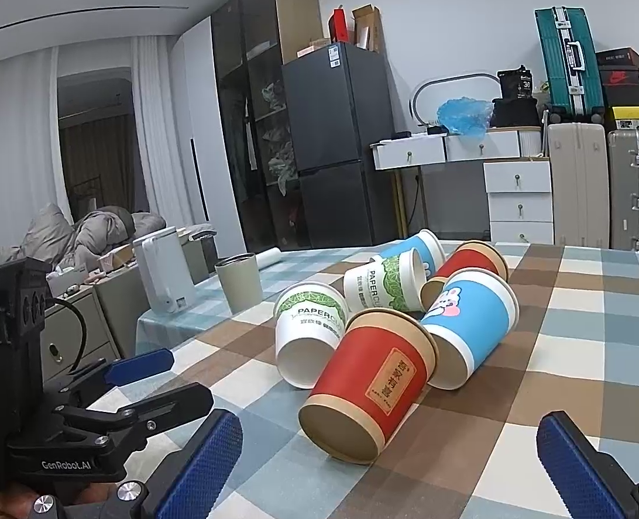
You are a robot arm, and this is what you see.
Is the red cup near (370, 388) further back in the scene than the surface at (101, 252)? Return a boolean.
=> false
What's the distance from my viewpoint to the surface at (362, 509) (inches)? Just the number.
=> 6.4
